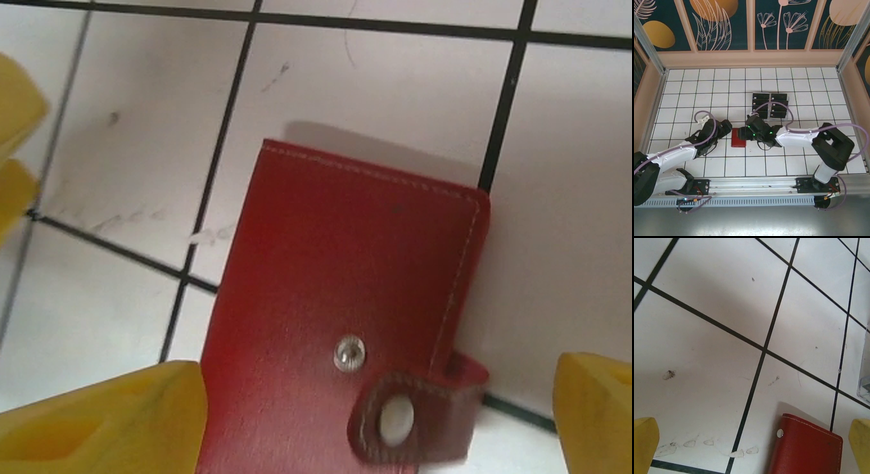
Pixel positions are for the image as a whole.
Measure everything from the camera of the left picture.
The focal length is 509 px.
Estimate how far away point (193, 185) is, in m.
0.191
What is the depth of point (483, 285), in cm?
14.0
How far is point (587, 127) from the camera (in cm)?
13.3
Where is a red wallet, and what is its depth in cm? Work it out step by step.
Location: (340, 308)
Edge pixels: (213, 309), (487, 376)
Size in the image = √((487 - 213)² + (376 - 309)²) = 282 px
Actual size ≈ 8.4 cm
Distance from the camera = focal length · actual size / size in the image = 509 · 8.4 / 282 = 15.2 cm
